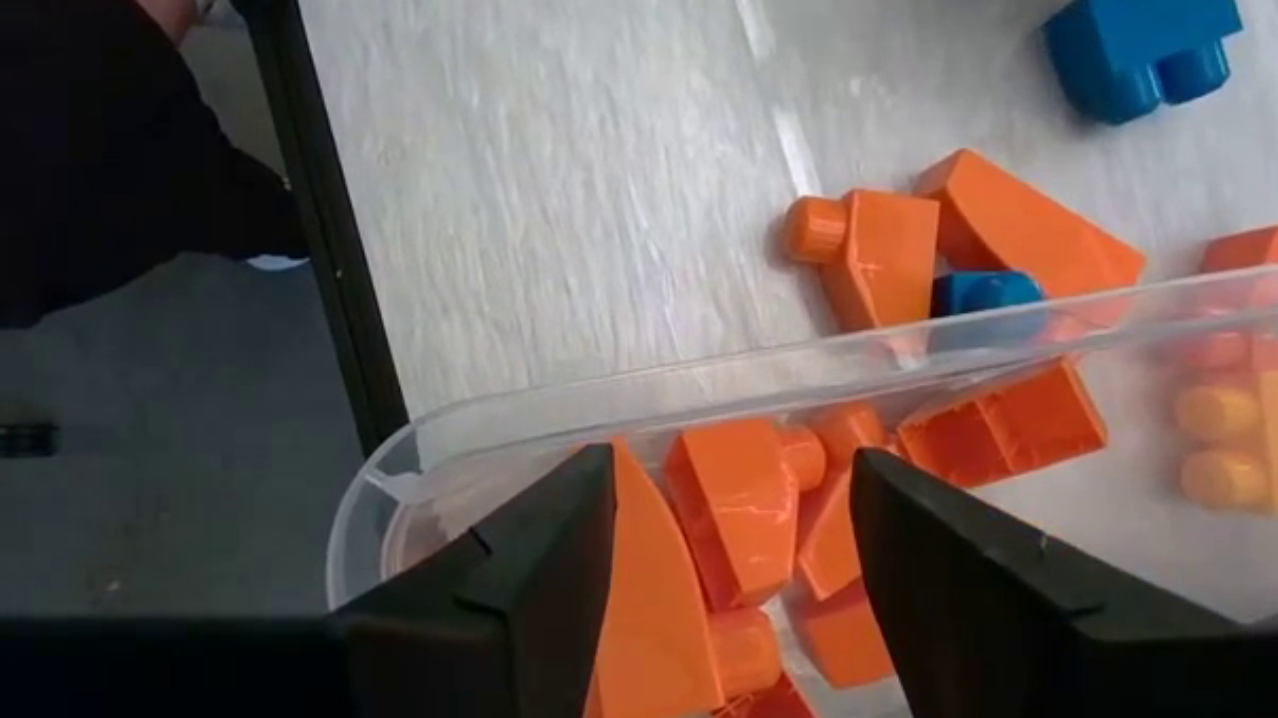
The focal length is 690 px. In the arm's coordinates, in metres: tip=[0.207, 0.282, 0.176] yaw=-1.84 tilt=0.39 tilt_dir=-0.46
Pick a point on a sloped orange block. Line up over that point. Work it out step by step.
Sloped orange block: at (658, 670)
Going straight down, the gripper lands at: (666, 412)
Error right in the picture ≈ -0.007 m
Error up in the picture ≈ -0.080 m
Picture right, in the arm's axes = (cos(yaw), sin(yaw)) = (cos(-1.84), sin(-1.84)) = (-0.266, -0.964)
Picture up, in the arm's axes = (-sin(yaw), cos(yaw)) = (0.964, -0.266)
Move = error right · picture right + error up · picture up = -0.007 · (-0.266, -0.964) + (-0.080) · (0.964, -0.266) = (-0.075, 0.028) m
Target = tip + move = (0.207, 0.282) + (-0.075, 0.028) = (0.132, 0.310) m
Length of the move = √((-0.075)² + 0.028²) = 0.080 m
Lined up to begin with (within 0.02 m)? 0.080 ≥ 0.02, so no
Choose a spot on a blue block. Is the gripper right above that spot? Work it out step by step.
Blue block: at (1132, 39)
Going straight down, the gripper lands at: (666, 412)
Error right in the picture ≈ 0.199 m
Error up in the picture ≈ 0.160 m
Picture right, in the arm's axes = (cos(yaw), sin(yaw)) = (cos(-1.84), sin(-1.84)) = (-0.266, -0.964)
Picture up, in the arm's axes = (-sin(yaw), cos(yaw)) = (0.964, -0.266)
Move = error right · picture right + error up · picture up = 0.199 · (-0.266, -0.964) + 0.160 · (0.964, -0.266) = (0.101, -0.234) m
Target = tip + move = (0.207, 0.282) + (0.101, -0.234) = (0.308, 0.048) m
Length of the move = √(0.101² + (-0.234)²) = 0.255 m
Lined up (within 0.02 m)? 0.255 ≥ 0.02, so no
